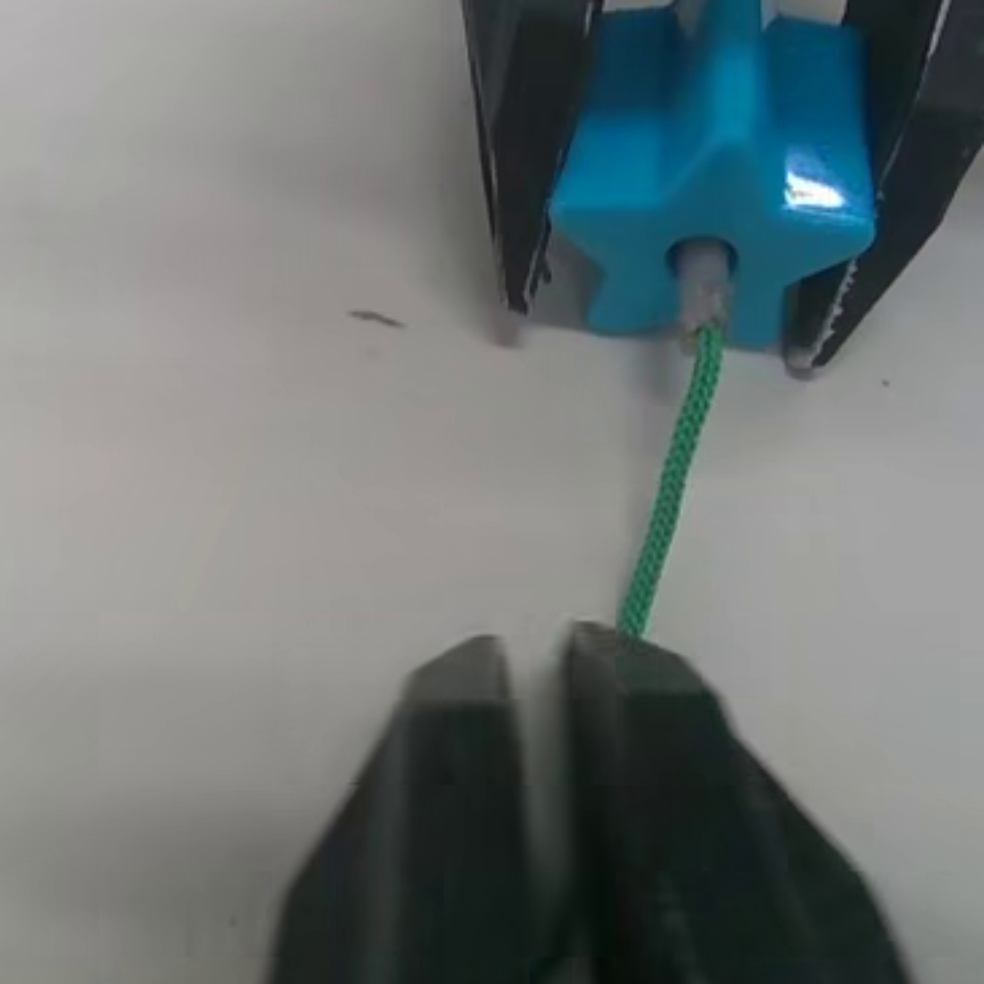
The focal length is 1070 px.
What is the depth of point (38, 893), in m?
0.093
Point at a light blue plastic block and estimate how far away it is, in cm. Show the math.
Location: (721, 127)
Endpoints: (574, 139), (864, 139)
Span in pixels = 864 - 574 = 290 px
Physical span ≈ 2.9 cm
Distance from the camera = focal length * physical span / span in pixels = 1070 * 2.9 / 290 = 10.7 cm
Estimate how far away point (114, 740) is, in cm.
10.0
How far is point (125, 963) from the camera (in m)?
0.091
